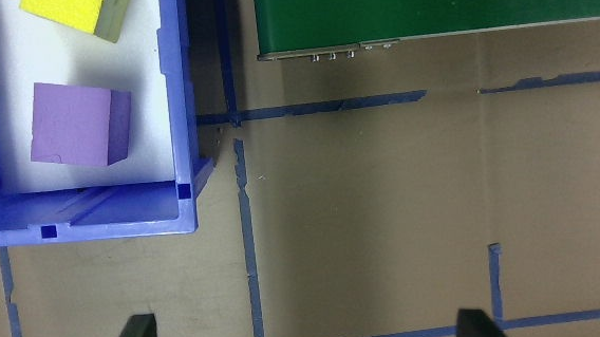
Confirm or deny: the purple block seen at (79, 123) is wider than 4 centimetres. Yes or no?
Yes.
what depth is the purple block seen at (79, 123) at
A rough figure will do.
37 centimetres.
